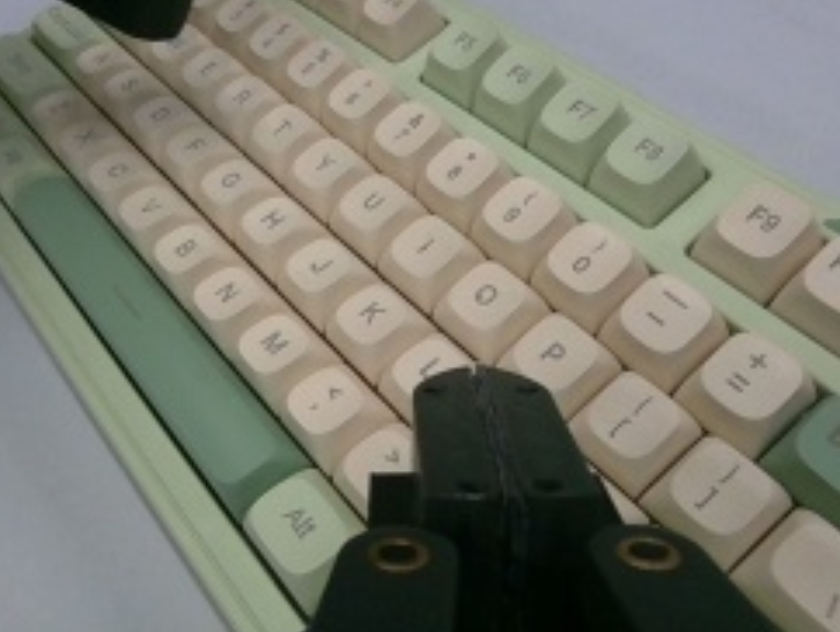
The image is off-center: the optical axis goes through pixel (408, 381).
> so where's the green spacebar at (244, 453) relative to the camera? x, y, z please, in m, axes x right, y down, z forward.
(-0.032, 0.014, 0.146)
